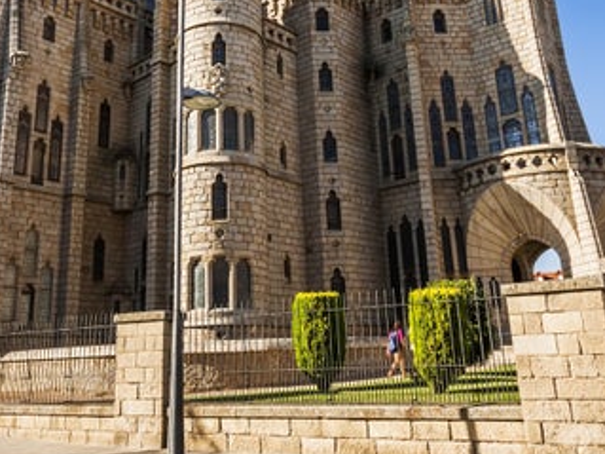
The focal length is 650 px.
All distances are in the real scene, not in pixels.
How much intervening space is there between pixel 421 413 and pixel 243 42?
1888 cm

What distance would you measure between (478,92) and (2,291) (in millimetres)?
20969

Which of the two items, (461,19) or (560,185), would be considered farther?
(461,19)

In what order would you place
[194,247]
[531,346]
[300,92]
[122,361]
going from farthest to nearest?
1. [300,92]
2. [194,247]
3. [122,361]
4. [531,346]

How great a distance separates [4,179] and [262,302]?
1066cm

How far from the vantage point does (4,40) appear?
24.9 meters

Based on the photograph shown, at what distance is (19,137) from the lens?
24.9m

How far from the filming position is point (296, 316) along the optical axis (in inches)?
590

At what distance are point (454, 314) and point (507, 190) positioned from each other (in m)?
14.3

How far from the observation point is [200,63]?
24.6 m

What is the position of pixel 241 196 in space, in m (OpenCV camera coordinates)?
(-2.25, -1.20, 23.70)

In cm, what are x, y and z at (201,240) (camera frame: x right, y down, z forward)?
(-362, 37, 2325)

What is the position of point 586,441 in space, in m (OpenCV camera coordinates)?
(3.40, 2.50, 8.48)

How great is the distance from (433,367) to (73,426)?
6762 mm

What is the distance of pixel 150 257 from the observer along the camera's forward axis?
25161mm

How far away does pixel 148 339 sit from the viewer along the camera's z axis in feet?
37.2

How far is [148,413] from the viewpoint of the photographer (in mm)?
11548

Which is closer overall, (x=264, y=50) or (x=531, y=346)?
(x=531, y=346)

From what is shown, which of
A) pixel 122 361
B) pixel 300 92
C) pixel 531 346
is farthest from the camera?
pixel 300 92

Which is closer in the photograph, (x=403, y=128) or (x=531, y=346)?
(x=531, y=346)

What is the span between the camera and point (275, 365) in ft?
57.3

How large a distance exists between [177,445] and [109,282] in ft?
65.2

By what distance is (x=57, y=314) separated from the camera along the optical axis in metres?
24.9
